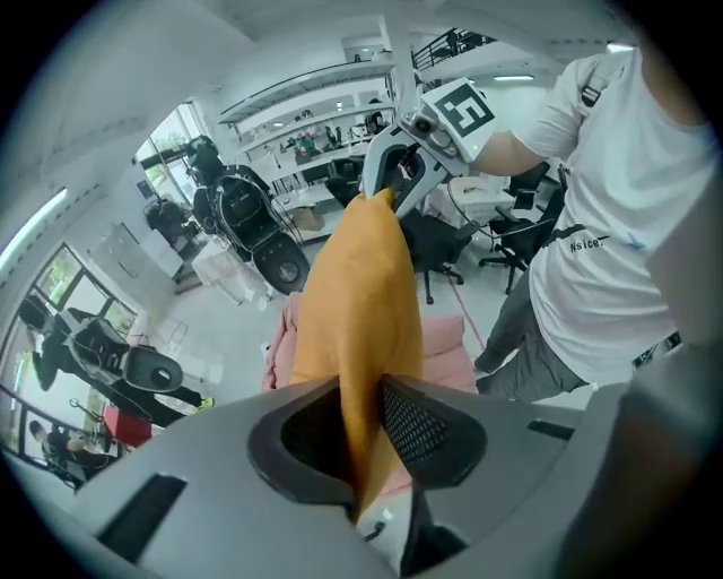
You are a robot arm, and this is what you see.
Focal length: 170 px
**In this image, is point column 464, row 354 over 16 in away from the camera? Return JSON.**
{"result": true}

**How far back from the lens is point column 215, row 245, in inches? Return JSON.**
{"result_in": 55.0}

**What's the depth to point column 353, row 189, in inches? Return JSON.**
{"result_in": 43.0}

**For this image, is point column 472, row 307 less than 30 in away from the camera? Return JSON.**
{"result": false}

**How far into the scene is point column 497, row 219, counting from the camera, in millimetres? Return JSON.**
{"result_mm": 1322}

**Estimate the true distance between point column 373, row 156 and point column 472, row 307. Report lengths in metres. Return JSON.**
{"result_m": 1.598}

